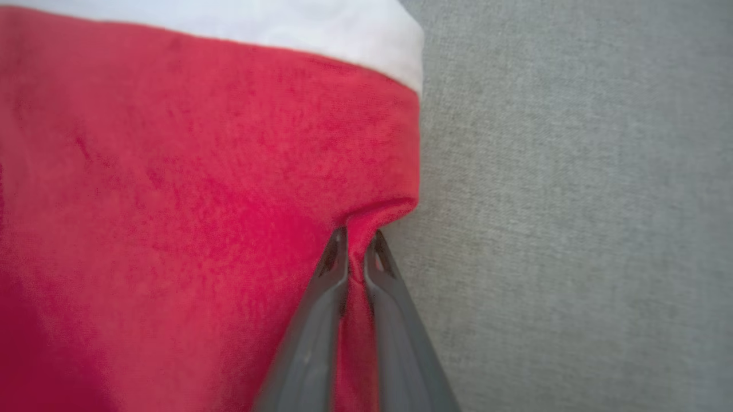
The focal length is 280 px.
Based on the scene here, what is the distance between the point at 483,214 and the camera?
4.12 inches

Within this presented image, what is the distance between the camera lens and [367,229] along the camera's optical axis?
0.10 meters

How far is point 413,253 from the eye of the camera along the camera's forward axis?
0.10 meters

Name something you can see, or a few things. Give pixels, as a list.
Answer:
- folded red shorts (172,172)

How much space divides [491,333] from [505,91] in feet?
0.31

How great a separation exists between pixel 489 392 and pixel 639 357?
5.2cm

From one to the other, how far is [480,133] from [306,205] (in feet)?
0.24

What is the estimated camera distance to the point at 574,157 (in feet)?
0.35

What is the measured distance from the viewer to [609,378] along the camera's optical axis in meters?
0.09

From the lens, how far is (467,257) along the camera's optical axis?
101 millimetres

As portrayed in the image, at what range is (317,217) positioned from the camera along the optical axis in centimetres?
10.3

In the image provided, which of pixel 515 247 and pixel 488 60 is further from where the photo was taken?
pixel 488 60

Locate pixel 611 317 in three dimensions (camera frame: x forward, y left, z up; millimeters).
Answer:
(93, -84, -38)

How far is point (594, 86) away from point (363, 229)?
116mm

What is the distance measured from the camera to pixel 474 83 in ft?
0.39

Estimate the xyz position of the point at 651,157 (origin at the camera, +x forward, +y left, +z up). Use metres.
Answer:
(0.106, -0.113, 0.019)

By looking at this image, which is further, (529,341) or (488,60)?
(488,60)
